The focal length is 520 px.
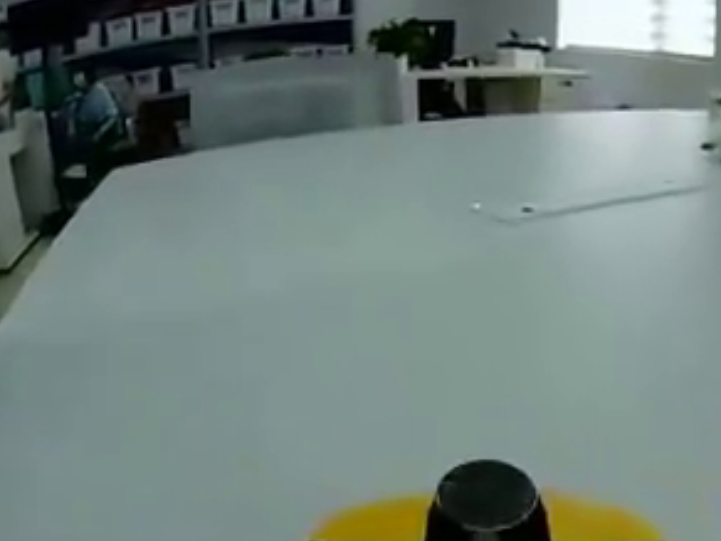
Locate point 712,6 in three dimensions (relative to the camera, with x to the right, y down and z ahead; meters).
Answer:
(2.032, -1.643, 2.334)

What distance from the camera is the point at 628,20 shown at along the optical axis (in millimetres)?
3103

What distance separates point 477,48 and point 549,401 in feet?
18.708

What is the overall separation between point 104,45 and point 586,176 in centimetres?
524.0

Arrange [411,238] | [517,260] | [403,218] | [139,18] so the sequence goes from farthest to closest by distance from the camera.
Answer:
[139,18] > [403,218] > [411,238] > [517,260]

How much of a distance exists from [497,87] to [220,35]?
285.4 cm

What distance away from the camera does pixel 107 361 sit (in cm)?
29.8

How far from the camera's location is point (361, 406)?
0.798 ft

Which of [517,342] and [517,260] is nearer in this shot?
[517,342]

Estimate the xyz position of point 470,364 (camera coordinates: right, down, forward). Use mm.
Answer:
(56, 49, 265)

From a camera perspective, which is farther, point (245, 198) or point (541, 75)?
point (541, 75)

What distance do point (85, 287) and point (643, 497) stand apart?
426 millimetres

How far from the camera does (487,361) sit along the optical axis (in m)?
0.266

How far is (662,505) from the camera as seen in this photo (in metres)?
0.159

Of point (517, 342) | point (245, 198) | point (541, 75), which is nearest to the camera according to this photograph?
point (517, 342)

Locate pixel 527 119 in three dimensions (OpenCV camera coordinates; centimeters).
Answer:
(34.6, -32.3, 103.9)

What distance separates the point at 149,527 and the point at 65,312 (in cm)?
24.4

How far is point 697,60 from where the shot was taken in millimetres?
2512

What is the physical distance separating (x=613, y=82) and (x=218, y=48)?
3.656 meters

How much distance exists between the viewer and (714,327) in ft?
0.857

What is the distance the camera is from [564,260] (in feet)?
1.213

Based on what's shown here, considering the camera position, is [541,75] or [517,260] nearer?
[517,260]

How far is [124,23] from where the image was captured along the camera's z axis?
4404mm
